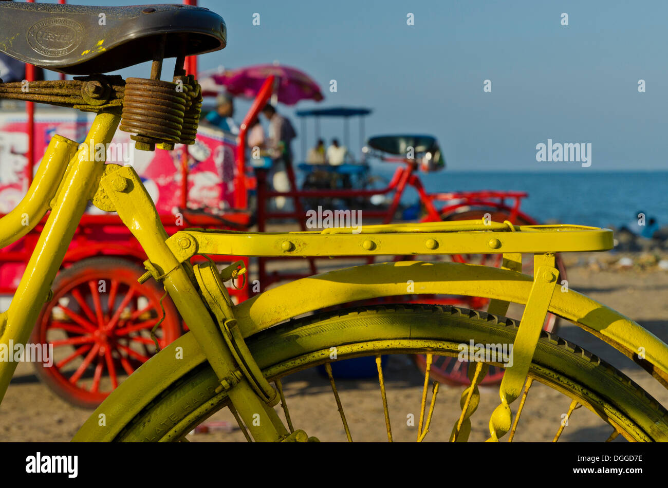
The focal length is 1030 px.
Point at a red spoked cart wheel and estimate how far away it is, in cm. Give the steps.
Location: (453, 364)
Endpoints: (458, 385), (506, 211)
Span in pixels = √((506 − 458)² + (385 − 211)²) = 180 px
Actual span ≈ 70.0 cm
Depth = focal length × actual span / span in pixels = 1030 × 70.0 / 180 = 400.6 cm
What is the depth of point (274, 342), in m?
2.50
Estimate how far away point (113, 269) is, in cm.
368.4
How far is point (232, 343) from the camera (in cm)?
249.6
